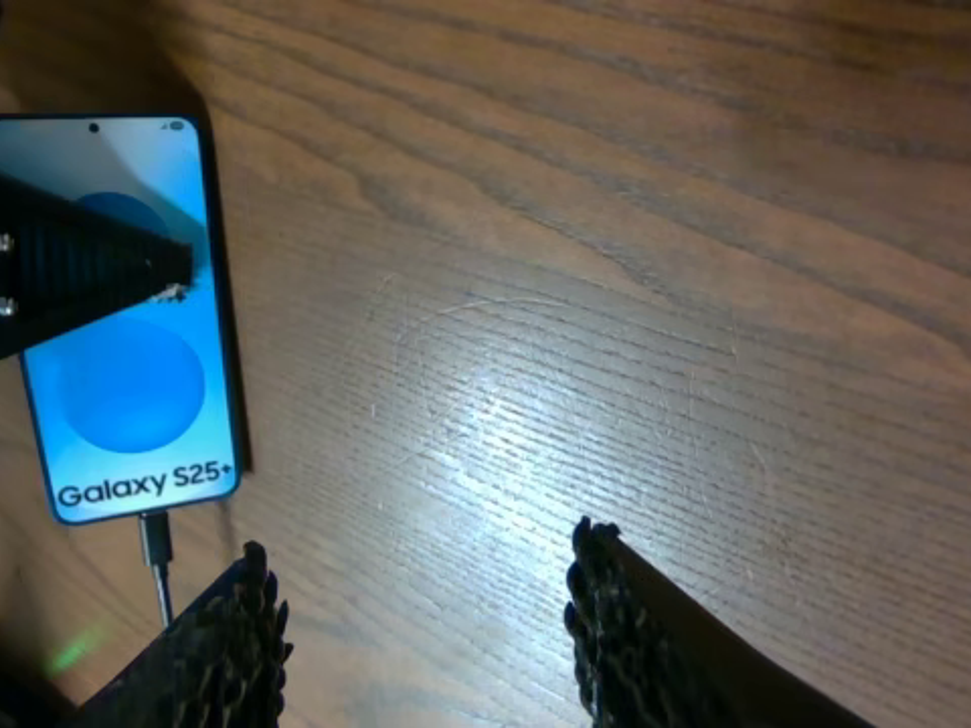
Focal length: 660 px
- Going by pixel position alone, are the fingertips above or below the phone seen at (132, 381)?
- below
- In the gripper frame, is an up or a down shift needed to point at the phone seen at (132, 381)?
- down
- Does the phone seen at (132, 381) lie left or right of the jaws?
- left
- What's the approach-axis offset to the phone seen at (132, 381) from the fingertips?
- 16 centimetres
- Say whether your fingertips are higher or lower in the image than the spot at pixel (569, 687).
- higher
